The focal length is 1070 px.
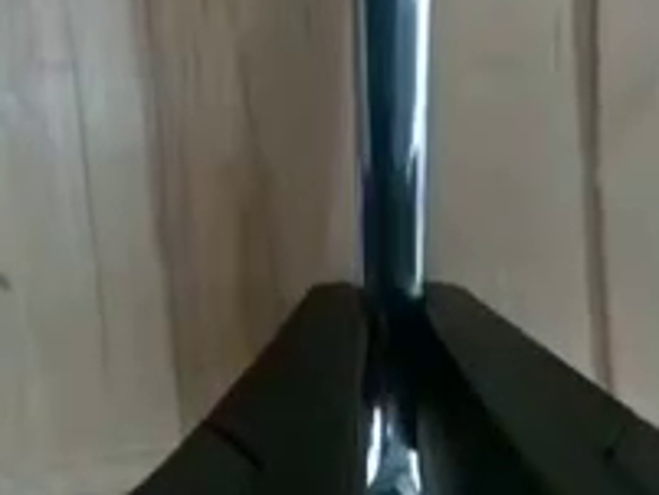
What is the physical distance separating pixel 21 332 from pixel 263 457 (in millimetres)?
45

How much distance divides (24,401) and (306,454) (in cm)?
4.7

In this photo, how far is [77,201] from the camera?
0.344 feet

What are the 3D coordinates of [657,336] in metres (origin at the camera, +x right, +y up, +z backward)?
(0.034, -0.009, -0.113)

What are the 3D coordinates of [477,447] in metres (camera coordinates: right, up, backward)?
(0.011, -0.015, -0.084)

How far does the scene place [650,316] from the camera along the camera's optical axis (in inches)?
4.41

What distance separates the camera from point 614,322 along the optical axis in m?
0.11

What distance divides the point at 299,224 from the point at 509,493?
1.51 inches

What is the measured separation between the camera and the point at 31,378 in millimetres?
109

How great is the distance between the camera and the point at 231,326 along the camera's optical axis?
0.11 meters

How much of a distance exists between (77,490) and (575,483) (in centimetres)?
6.0

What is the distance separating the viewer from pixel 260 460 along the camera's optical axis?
0.07 metres

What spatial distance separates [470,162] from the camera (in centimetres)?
10.7

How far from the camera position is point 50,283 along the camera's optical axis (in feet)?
0.35

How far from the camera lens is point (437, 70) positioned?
0.10 m

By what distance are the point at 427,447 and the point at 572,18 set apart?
0.143 ft

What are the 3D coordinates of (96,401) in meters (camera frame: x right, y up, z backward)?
(-0.024, -0.015, -0.110)
